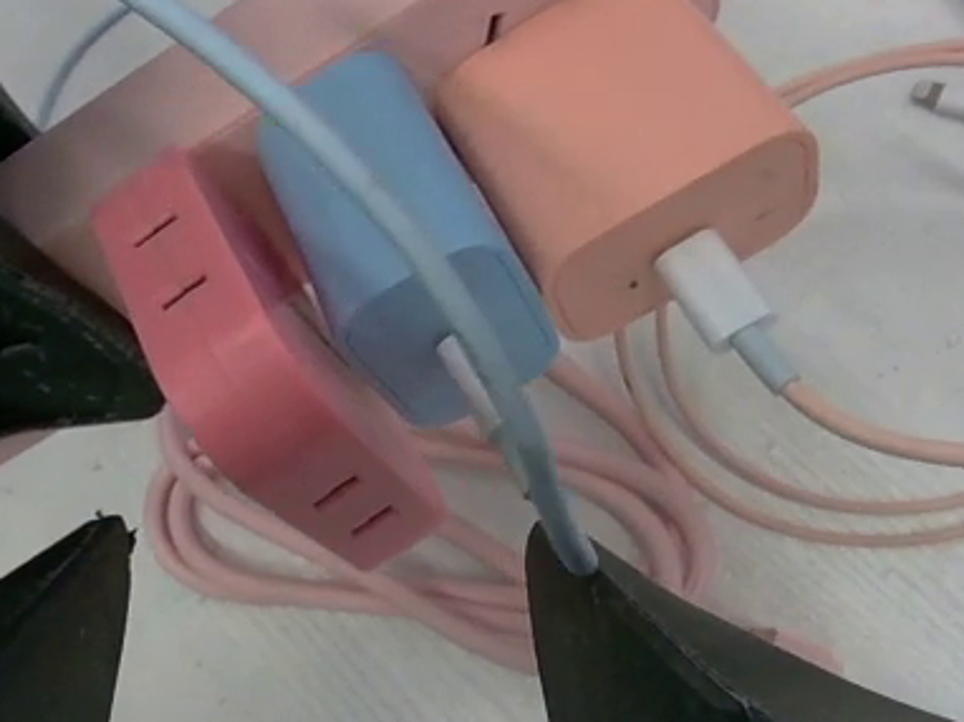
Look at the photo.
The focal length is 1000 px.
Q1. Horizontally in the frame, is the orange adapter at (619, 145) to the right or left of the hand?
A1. right

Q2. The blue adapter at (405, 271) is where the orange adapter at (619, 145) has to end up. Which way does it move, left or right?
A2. left

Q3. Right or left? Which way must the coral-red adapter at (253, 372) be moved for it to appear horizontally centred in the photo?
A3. right

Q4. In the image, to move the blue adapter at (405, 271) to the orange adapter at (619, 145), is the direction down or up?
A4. up

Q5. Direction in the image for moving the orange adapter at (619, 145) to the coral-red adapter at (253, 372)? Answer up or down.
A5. down

